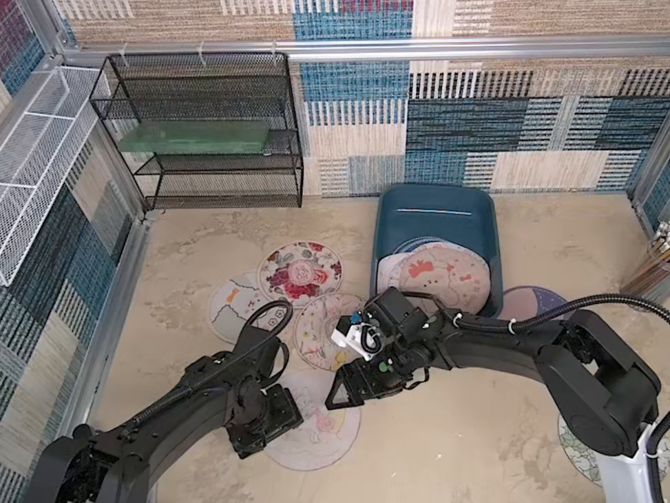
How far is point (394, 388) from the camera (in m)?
0.848
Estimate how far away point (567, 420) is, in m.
0.551
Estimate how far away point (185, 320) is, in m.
1.037
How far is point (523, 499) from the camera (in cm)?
82.3
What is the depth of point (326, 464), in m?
0.857
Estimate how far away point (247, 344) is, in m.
0.745
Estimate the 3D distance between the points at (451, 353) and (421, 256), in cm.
43.6
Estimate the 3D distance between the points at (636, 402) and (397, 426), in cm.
45.8
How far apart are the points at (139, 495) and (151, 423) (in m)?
0.083
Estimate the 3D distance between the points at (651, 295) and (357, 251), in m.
0.585
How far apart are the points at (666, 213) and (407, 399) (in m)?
0.735
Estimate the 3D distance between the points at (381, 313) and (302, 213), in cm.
47.8
